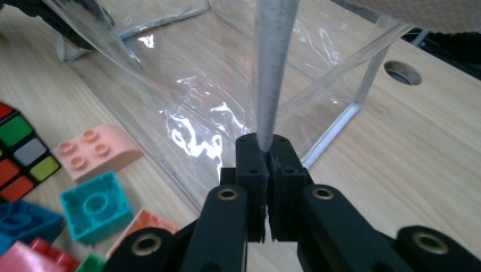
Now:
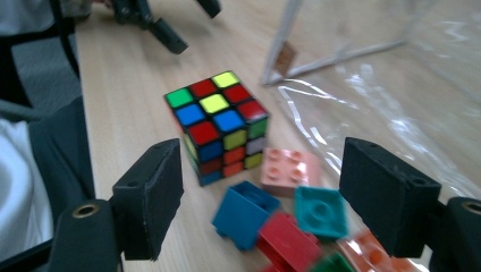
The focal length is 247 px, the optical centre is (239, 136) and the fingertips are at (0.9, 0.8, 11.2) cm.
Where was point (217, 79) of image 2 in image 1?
out of view
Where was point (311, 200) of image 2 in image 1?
[86, 197]
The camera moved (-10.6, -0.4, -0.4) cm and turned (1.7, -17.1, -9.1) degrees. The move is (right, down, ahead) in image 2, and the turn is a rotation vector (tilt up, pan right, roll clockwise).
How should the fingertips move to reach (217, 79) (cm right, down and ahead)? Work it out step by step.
In image 1: out of view, so can't triangulate
Depth: about 18.4 cm
Right of the camera = (x - centre x) * depth / focal length = (217 - 239) * 18.4 / 247 = -1.6 cm
Down from the camera = (y - centre y) * depth / focal length = (79 - 136) * 18.4 / 247 = -4.2 cm
From the fingertips = (right, down, depth) - fingertips = (-1.6, -4.2, 18.4) - (0.9, 0.8, 11.2) = (-2.5, -5.0, 7.2) cm
Would the fingertips close on that exact spot? no
